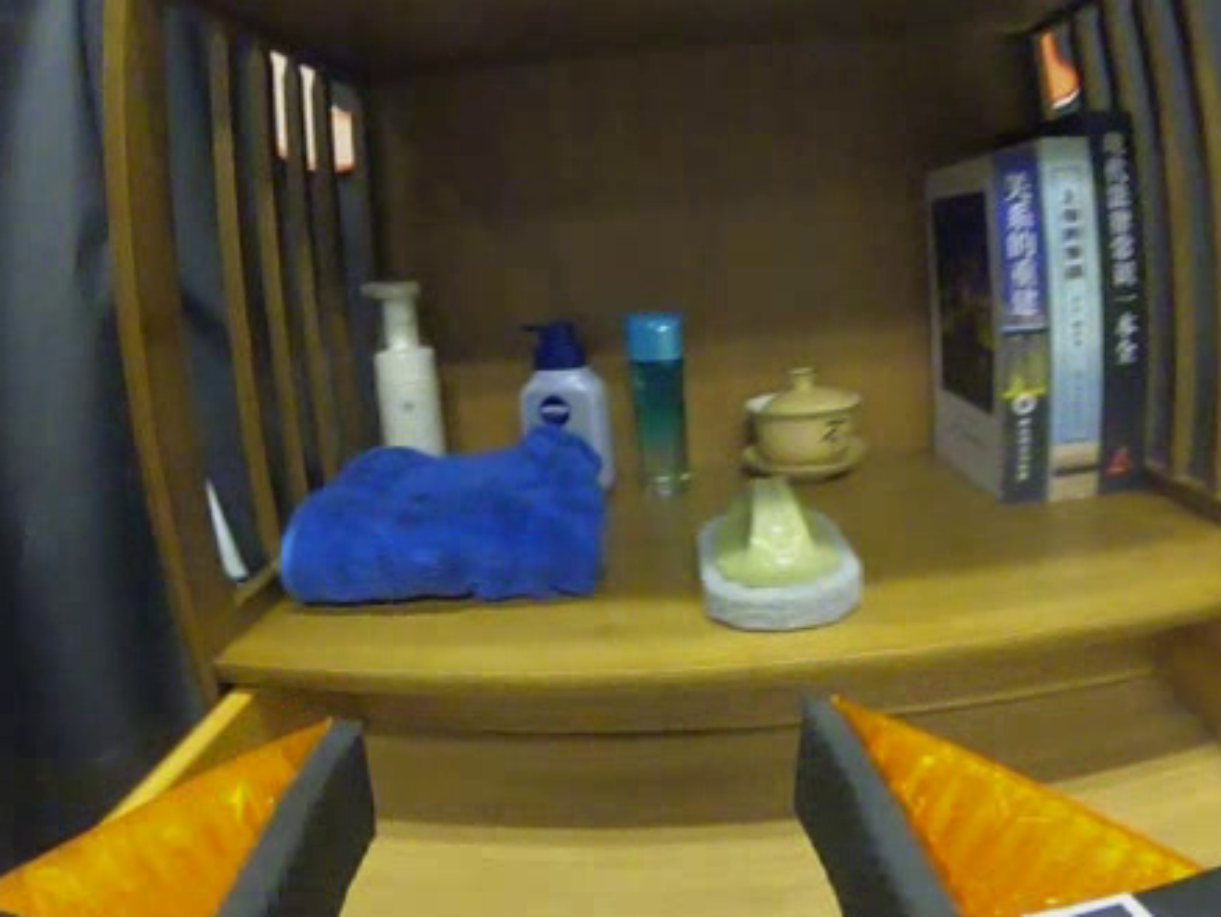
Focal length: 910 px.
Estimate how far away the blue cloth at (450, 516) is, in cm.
45.9
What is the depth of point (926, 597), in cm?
40.1
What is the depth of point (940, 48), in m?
0.639
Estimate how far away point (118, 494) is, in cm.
114.6
